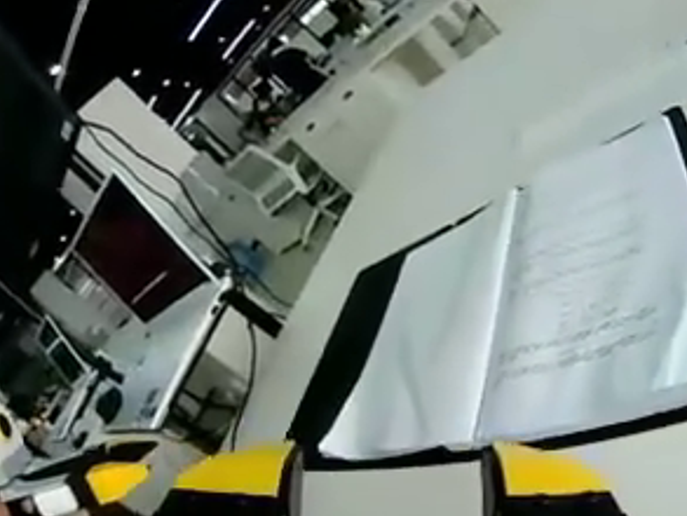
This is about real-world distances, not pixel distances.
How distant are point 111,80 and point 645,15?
5.091m

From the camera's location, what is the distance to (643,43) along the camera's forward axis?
1.680 feet

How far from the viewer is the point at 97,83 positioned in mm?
4348

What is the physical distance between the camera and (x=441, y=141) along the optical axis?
2.785ft

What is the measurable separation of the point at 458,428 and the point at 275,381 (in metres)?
0.398

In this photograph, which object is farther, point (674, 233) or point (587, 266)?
point (587, 266)

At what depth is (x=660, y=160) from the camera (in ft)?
1.179

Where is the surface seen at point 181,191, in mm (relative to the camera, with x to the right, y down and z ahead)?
(-1476, -593, 4305)

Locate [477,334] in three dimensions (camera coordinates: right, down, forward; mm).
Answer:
(113, 66, 409)

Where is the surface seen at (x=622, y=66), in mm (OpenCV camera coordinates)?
(350, -241, 520)

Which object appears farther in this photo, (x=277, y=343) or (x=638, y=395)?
(x=277, y=343)

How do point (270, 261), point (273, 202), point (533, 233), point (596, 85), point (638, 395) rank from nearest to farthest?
point (638, 395)
point (533, 233)
point (596, 85)
point (273, 202)
point (270, 261)

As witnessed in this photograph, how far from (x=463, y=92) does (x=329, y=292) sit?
506mm

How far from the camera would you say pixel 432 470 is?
35.1cm

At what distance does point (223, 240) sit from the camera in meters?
4.223

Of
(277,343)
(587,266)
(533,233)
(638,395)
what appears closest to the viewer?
(638,395)

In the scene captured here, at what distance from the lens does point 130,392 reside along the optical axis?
78.1 centimetres

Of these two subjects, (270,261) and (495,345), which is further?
(270,261)

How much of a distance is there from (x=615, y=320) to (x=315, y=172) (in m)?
3.293

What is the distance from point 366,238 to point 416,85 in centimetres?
249.1

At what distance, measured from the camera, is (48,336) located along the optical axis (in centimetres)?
148.0

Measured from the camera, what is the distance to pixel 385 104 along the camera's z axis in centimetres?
278.2

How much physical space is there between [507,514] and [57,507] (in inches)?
14.05
